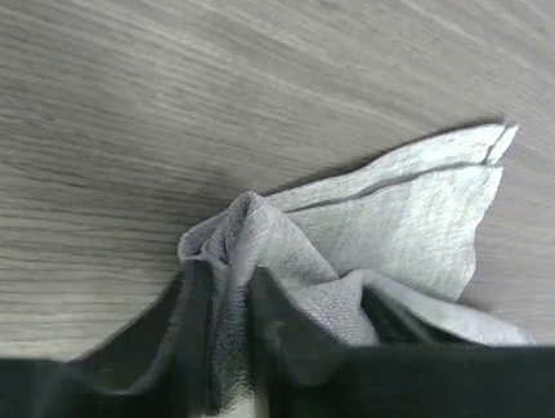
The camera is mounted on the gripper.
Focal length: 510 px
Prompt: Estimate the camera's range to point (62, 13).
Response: 10.6 centimeters.

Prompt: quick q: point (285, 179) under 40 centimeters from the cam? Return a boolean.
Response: True

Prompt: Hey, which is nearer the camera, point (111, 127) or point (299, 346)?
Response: Point (299, 346).

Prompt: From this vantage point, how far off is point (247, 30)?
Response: 13.5 centimeters.

